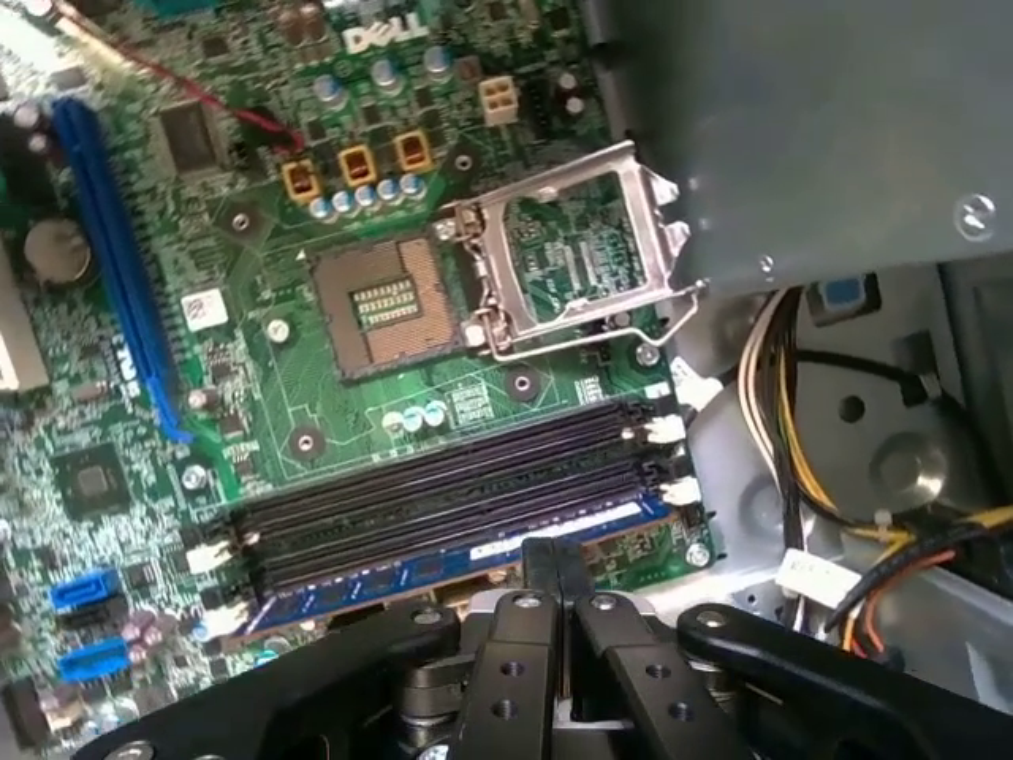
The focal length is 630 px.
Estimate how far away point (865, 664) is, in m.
0.093
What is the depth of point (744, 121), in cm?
13.7
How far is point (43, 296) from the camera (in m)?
0.202
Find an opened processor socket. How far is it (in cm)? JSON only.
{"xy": [380, 301], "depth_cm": 20.6}
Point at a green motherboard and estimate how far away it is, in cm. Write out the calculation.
Location: (521, 238)
Edge pixels: (15, 378), (668, 378)
Size in pixels = 668 - 15 = 653 px
Physical size ~ 20.8 cm
Distance = focal length * physical size / size in pixels = 630 * 20.8 / 653 = 20.1 cm
